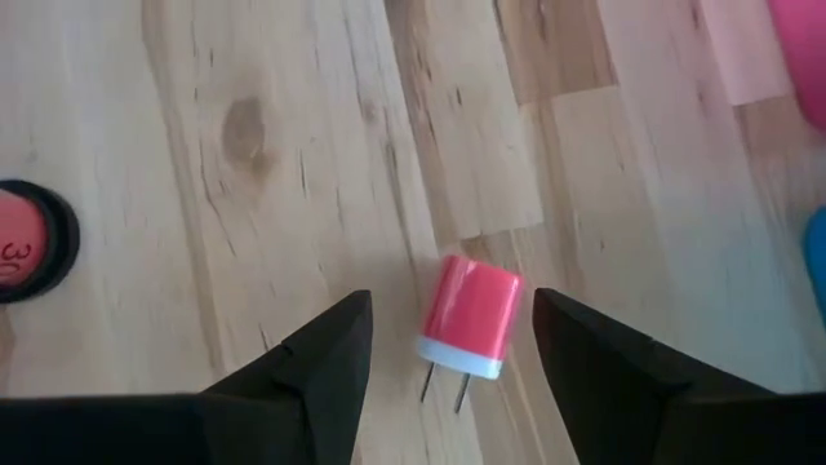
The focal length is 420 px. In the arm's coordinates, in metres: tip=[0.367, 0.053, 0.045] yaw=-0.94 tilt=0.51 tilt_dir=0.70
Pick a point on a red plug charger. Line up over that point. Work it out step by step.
Red plug charger: at (471, 317)
Going straight down, the gripper lands at: (456, 302)
Gap right in the image ≈ 0.005 m
Gap up in the image ≈ -0.005 m
Image right, in the arm's axes = (cos(yaw), sin(yaw)) = (cos(-0.94), sin(-0.94)) = (0.590, -0.808)
Image up, in the arm's axes = (-sin(yaw), cos(yaw)) = (0.808, 0.590)
Move = gap right × image right + gap up × image up = 0.005 × (0.590, -0.808) + (-0.005) × (0.808, 0.590) = (-0.001, -0.007) m
New position = tip + move = (0.367, 0.053) + (-0.001, -0.007) = (0.366, 0.046) m
Length of the move = √((-0.001)² + (-0.007)²) = 0.007 m
Lined up already (within 0.02 m)? 0.007 < 0.02, so yes
